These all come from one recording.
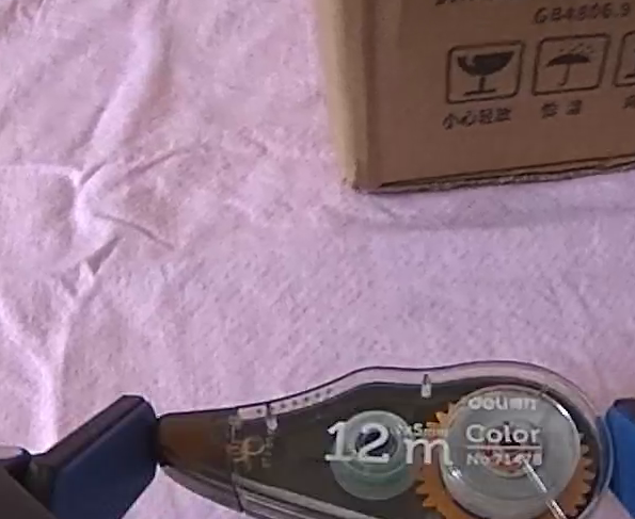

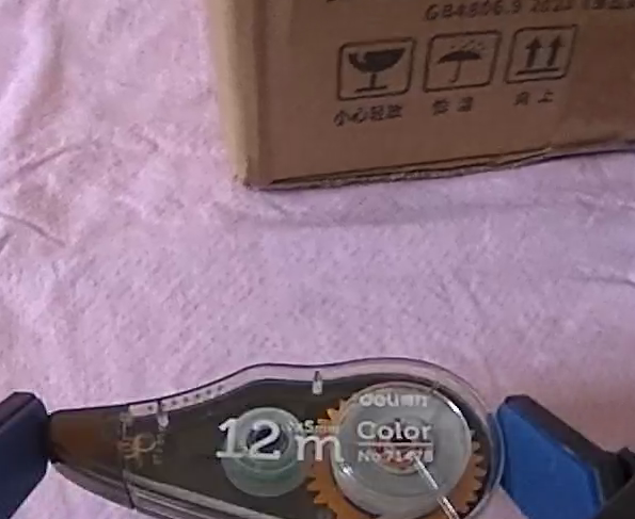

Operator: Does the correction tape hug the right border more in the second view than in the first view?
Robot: No
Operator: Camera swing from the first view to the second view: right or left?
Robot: Right
